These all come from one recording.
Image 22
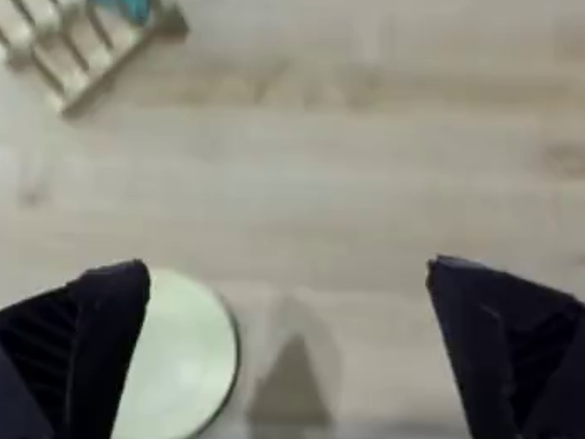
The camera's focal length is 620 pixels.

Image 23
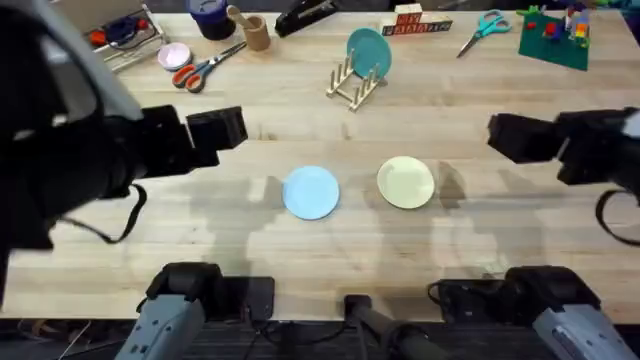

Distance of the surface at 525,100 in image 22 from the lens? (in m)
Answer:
0.444 m
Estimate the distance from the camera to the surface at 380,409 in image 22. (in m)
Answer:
0.380 m
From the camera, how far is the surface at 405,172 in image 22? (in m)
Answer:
0.432 m
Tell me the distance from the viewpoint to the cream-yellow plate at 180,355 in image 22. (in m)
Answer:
0.397 m
